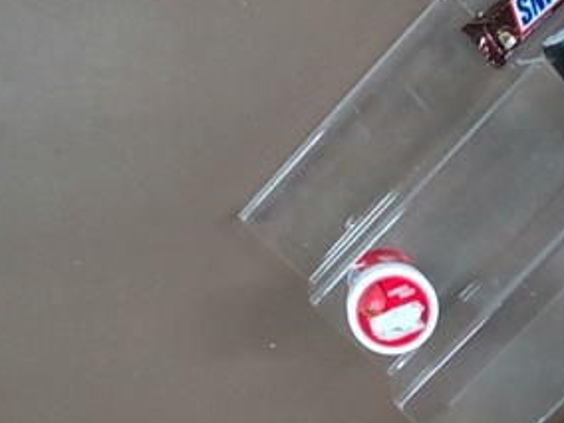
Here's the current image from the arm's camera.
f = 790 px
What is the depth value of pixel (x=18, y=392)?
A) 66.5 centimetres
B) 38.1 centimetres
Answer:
A)
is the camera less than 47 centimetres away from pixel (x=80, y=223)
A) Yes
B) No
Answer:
B)
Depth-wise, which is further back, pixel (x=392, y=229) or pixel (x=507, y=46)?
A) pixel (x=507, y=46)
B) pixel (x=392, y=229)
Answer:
B)
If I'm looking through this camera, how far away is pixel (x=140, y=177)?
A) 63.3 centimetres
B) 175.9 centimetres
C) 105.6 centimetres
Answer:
A)
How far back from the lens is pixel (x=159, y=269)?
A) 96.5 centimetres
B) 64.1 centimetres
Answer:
B)
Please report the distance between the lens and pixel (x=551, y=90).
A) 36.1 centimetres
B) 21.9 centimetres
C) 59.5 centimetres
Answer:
C)
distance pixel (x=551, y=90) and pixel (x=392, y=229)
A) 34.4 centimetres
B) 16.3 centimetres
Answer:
B)
